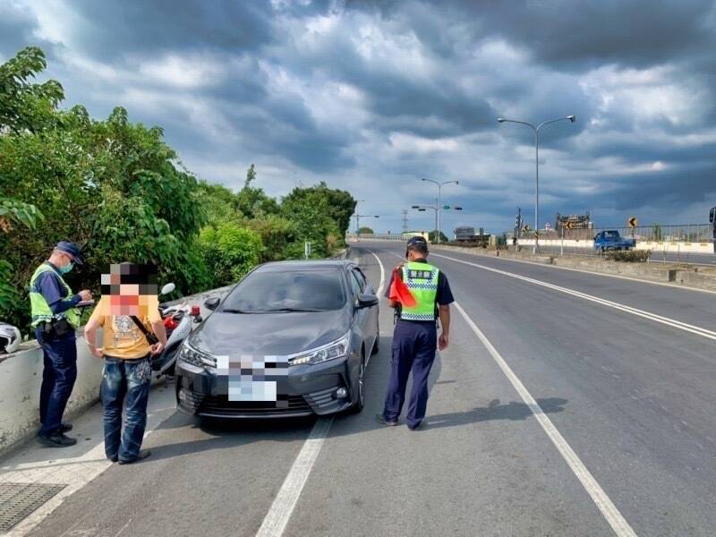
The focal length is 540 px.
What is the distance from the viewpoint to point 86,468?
411cm

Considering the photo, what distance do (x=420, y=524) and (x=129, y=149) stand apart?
8698 mm

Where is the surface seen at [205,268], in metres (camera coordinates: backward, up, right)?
(-12.38, -0.01, -3.50)

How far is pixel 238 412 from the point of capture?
4488mm

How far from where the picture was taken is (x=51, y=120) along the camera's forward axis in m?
8.11

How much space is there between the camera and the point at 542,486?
11.9 ft

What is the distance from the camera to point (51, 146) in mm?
7703

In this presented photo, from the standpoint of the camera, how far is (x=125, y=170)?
9320 mm

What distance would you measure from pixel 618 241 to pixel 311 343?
4398cm

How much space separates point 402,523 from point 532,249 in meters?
54.2

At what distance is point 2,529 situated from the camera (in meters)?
3.19

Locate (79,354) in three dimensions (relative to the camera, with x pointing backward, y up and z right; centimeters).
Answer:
(-554, -89, -286)

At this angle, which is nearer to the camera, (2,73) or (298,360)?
(298,360)

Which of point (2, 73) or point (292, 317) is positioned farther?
point (2, 73)

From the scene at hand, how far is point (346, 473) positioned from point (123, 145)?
8.01 m

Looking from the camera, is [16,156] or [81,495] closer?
[81,495]

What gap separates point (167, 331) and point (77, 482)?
2.59 meters

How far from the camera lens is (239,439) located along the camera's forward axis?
4.57 metres

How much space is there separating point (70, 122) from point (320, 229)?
3295cm

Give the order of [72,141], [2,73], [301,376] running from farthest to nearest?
[72,141]
[2,73]
[301,376]

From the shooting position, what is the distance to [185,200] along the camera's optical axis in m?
9.84

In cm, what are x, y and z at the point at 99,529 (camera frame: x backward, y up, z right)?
(-317, -154, -152)

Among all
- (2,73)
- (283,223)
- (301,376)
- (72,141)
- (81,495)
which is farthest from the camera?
(283,223)
